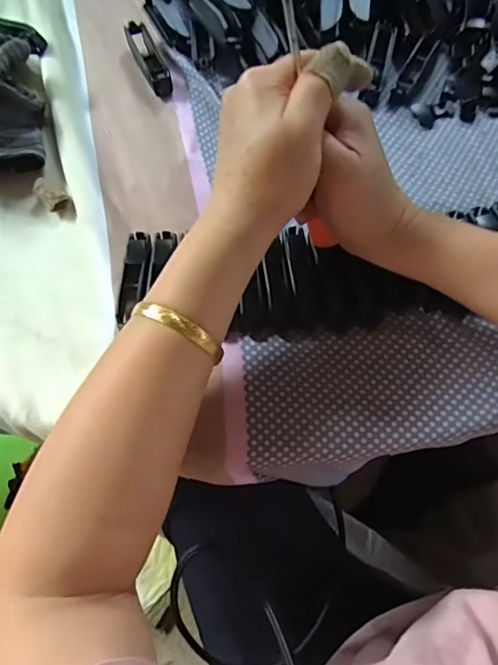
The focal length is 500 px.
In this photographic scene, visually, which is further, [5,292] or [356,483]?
[356,483]

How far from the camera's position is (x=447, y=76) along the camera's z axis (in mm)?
404

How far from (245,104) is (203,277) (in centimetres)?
9.0

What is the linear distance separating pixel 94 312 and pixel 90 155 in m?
0.127

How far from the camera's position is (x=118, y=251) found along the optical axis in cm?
35.0

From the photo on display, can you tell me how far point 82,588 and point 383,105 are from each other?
392 mm

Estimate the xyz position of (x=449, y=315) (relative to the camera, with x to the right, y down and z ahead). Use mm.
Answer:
(132, -11, 327)

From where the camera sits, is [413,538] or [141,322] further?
[413,538]

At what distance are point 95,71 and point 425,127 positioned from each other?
0.911ft

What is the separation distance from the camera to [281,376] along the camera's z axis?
12.43 inches

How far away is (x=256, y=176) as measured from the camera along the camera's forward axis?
24.3 centimetres

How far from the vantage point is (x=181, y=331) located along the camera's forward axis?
24.4 cm

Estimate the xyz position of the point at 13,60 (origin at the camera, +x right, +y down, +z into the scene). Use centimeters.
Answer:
(-18.2, -20.9, 38.2)

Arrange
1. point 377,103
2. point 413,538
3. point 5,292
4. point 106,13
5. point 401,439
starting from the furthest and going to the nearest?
point 413,538 → point 106,13 → point 377,103 → point 5,292 → point 401,439

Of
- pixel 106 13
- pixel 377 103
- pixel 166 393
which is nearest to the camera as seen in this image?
pixel 166 393

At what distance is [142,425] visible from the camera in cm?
23.3

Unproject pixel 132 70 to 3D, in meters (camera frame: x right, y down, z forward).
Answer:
(-0.099, -0.221, 0.418)

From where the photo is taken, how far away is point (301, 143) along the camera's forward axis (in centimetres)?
23.9

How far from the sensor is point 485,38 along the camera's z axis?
1.309ft

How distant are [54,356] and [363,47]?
33.9 cm

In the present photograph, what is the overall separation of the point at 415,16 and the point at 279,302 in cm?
27.9

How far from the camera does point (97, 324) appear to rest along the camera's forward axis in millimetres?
334

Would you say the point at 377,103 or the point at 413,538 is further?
the point at 413,538
